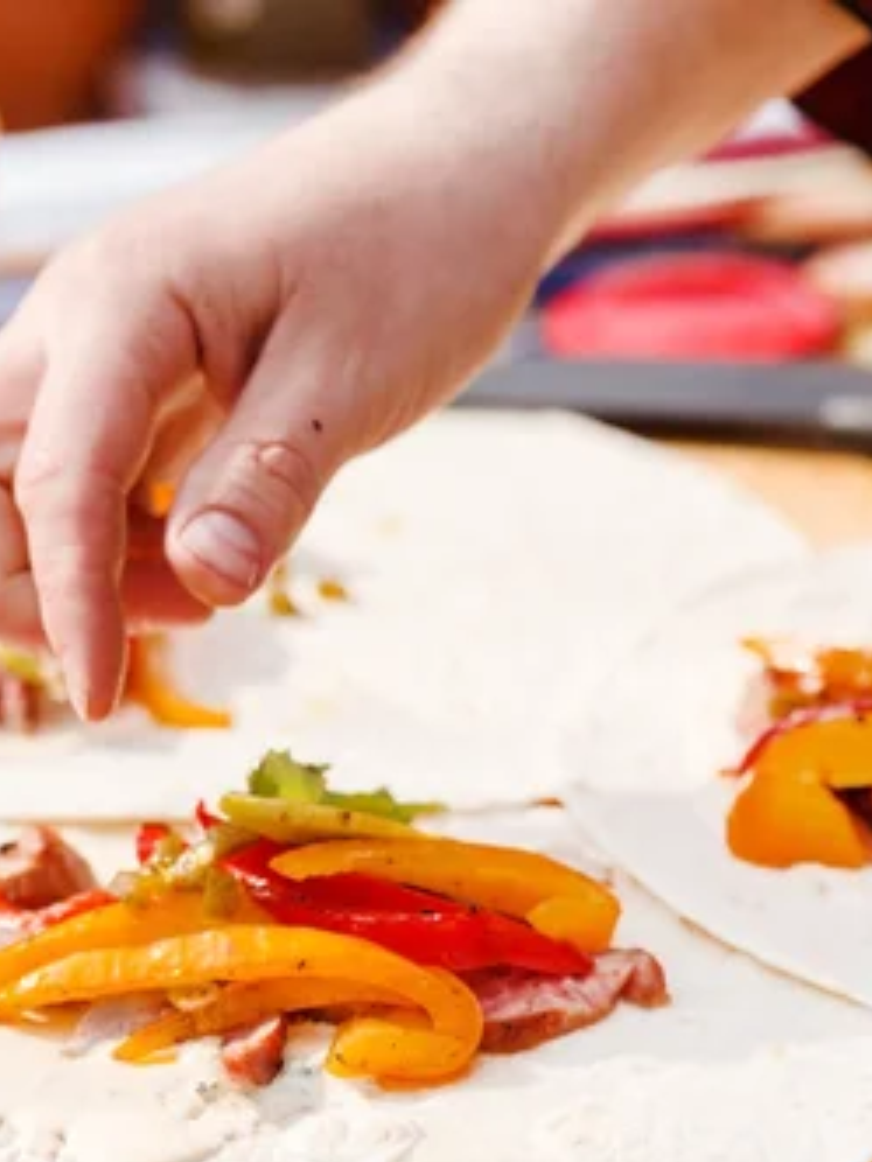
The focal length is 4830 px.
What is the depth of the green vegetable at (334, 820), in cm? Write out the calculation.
Edges: (217, 812), (423, 840)
Real size ≈ 3.6 cm
Apparent size = √((423 - 217)² + (840 - 812)²) = 208 px
Distance from the camera = focal length × real size / apparent size = 4830 × 3.6 / 208 = 83.6 cm
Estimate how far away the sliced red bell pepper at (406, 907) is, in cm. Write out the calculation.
Edges: (224, 863), (584, 975)
Real size ≈ 6.5 cm
Apparent size = √((584 - 224)² + (975 - 863)²) = 377 px
Distance from the camera = focal length × real size / apparent size = 4830 × 6.5 / 377 = 83.3 cm
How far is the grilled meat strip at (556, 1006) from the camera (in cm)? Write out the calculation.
Edges: (482, 1014), (666, 979)
Real size ≈ 3.2 cm
Apparent size = √((666 - 482)² + (1014 - 979)²) = 187 px
Distance from the camera = focal length × real size / apparent size = 4830 × 3.2 / 187 = 82.7 cm
